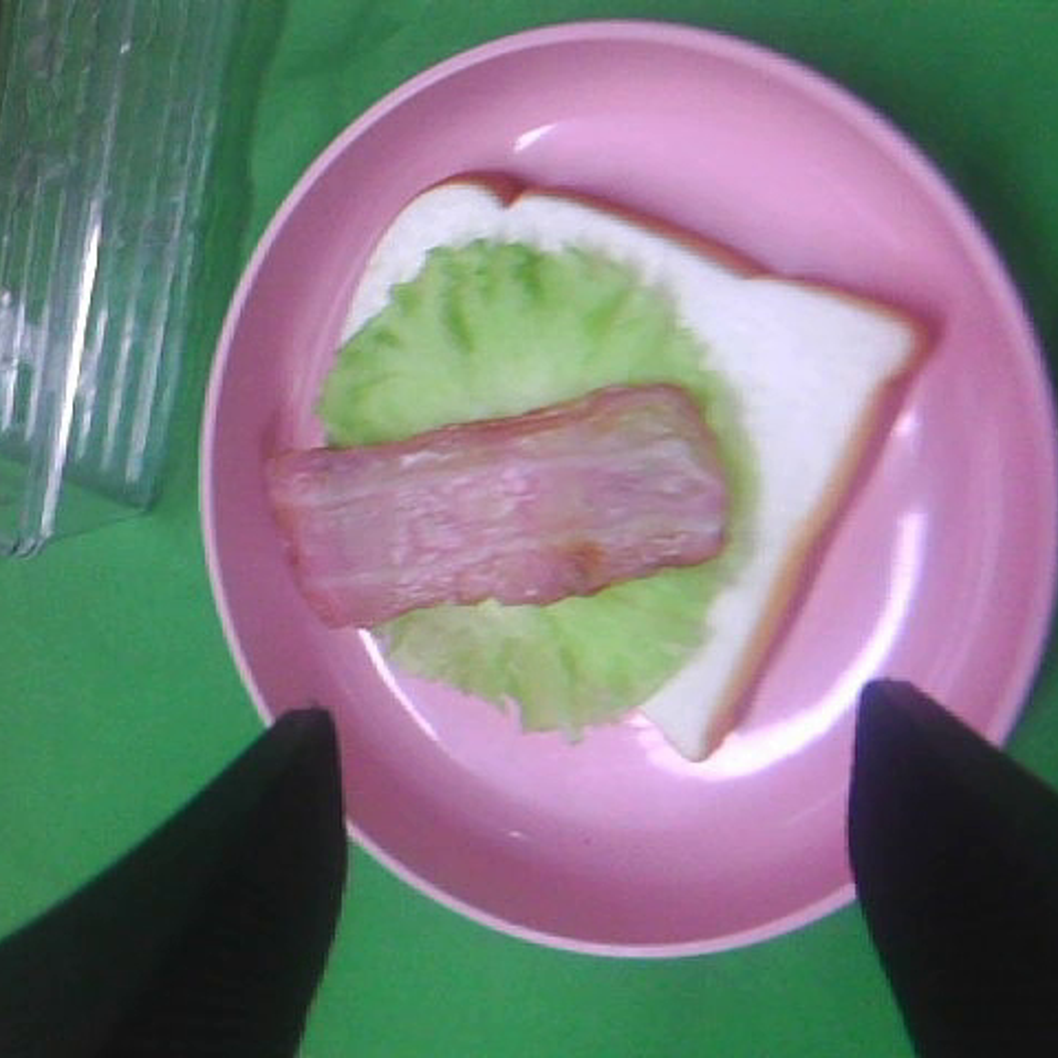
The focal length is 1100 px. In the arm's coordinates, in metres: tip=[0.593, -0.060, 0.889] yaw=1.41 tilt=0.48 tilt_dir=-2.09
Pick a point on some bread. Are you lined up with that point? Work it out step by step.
Bread: pixel (807, 353)
Spot straight below the gripper: (820, 532)
Error right in the picture ~ -0.004 m
Error up in the picture ~ 0.037 m
Picture right, in the arm's axes = (cos(yaw), sin(yaw)) = (cos(1.41), sin(1.41)) = (0.160, 0.987)
Picture up, in the arm's axes = (-sin(yaw), cos(yaw)) = (-0.987, 0.160)
Move = error right * picture right + error up * picture up = -0.004 * (0.160, 0.987) + 0.037 * (-0.987, 0.160) = (-0.037, 0.002) m
New position = tip + move = (0.593, -0.060) + (-0.037, 0.002) = (0.556, -0.058) m
Length of the move = sqrt((-0.037)**2 + 0.002**2) = 0.037 m
Lined up (within 0.02 m)? 0.037 >= 0.02, so no
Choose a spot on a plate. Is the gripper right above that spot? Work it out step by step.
Plate: pixel (611, 847)
Spot straight below the gripper: (820, 532)
Error right in the picture ~ -0.048 m
Error up in the picture ~ -0.088 m
Picture right, in the arm's axes = (cos(yaw), sin(yaw)) = (cos(1.41), sin(1.41)) = (0.160, 0.987)
Picture up, in the arm's axes = (-sin(yaw), cos(yaw)) = (-0.987, 0.160)
Move = error right * picture right + error up * picture up = -0.048 * (0.160, 0.987) + (-0.088) * (-0.987, 0.160) = (0.079, -0.061) m
New position = tip + move = (0.593, -0.060) + (0.079, -0.061) = (0.672, -0.121) m
Length of the move = sqrt(0.079**2 + (-0.061)**2) = 0.100 m
Lined up (within 0.02 m)? 0.100 >= 0.02, so no
